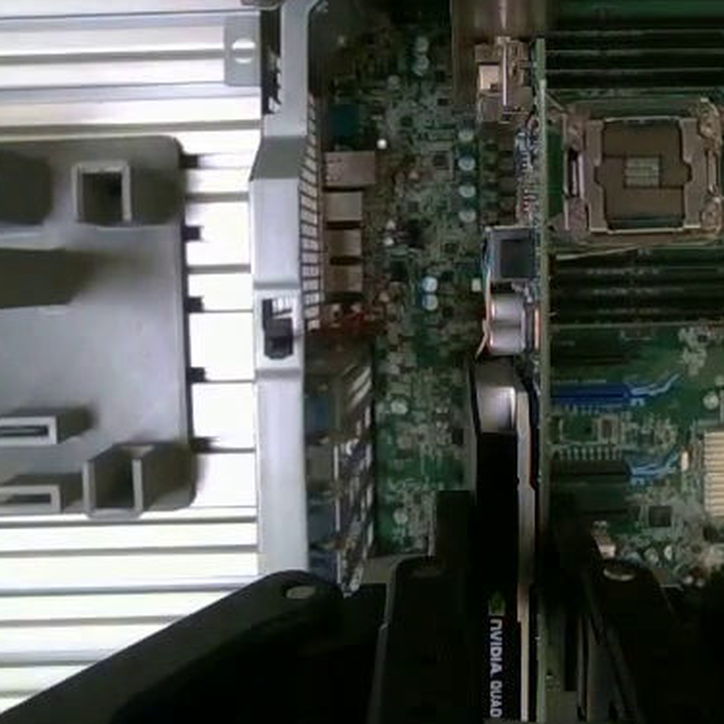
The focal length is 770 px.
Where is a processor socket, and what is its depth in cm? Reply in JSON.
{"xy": [641, 176], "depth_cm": 39.7}
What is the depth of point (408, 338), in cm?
40.1
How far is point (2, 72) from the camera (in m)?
0.42
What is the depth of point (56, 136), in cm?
42.2
